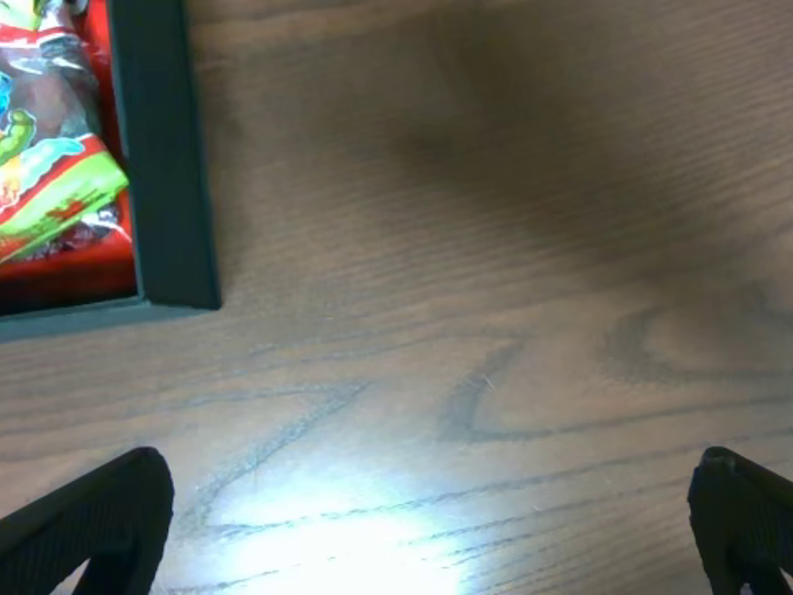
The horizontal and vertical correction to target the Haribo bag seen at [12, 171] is 0.145 m to the left and 0.034 m up.
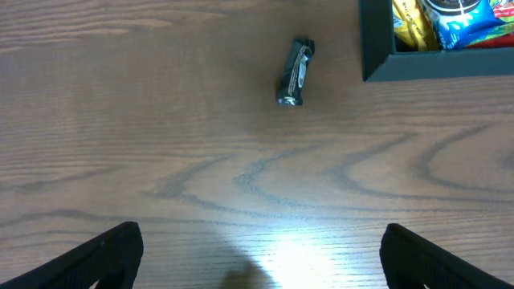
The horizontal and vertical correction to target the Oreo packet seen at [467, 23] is 0.190 m to the right and 0.068 m up.
